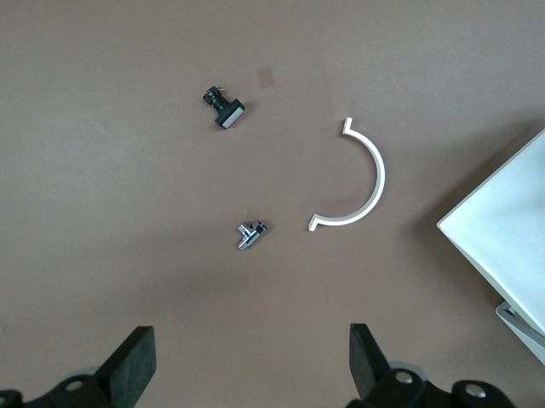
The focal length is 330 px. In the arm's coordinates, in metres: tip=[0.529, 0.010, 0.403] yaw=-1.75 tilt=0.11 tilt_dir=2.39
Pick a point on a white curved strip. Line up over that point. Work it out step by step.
White curved strip: at (318, 218)
Spot straight below the gripper: (283, 200)
Error right in the image: about 0.059 m
Error up in the image: about -0.030 m
Image right, in the arm's axes = (cos(yaw), sin(yaw)) = (cos(-1.75), sin(-1.75)) = (-0.178, -0.984)
Image up, in the arm's axes = (-sin(yaw), cos(yaw)) = (0.984, -0.178)
Move = error right * image right + error up * image up = 0.059 * (-0.178, -0.984) + (-0.030) * (0.984, -0.178) = (-0.040, -0.053) m
Goal = tip + move = (0.529, 0.010) + (-0.040, -0.053) = (0.489, -0.043) m
Length of the move = sqrt((-0.040)^2 + (-0.053)^2) = 0.066 m
Lined up before the move (within 0.02 m)? 0.066 >= 0.02, so no
